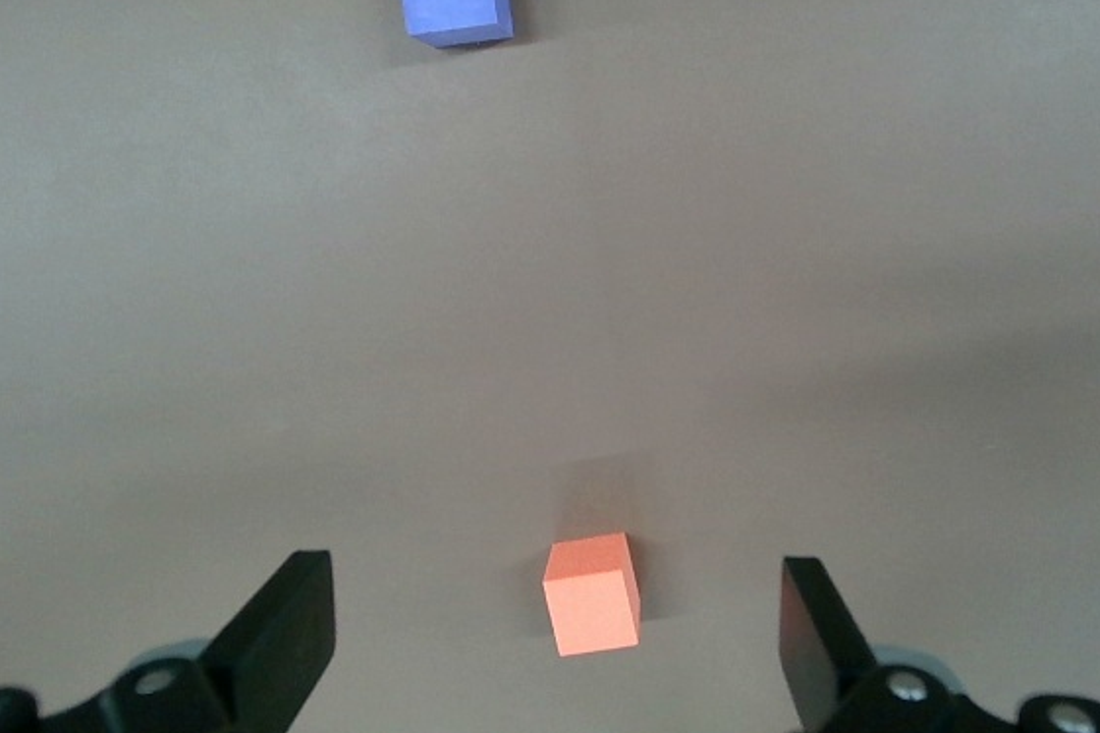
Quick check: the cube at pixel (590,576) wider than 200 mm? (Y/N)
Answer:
N
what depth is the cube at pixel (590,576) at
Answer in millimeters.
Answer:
approx. 560 mm
